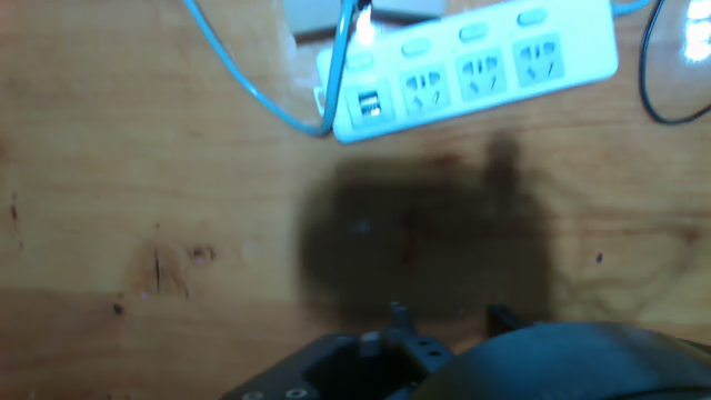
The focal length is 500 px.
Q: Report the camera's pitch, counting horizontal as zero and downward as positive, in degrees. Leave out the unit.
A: 76
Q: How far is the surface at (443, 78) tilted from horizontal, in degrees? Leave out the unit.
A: 2
